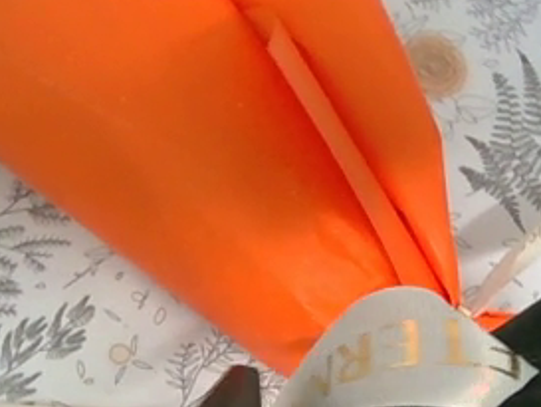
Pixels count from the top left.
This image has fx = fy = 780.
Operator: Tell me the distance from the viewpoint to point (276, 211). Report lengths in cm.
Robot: 31.0
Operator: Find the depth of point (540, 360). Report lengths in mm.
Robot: 128
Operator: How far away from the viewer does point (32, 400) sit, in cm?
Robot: 34.5
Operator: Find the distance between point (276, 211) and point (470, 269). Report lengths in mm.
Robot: 142
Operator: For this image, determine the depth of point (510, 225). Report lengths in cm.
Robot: 41.6
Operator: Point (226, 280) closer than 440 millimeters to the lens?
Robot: yes
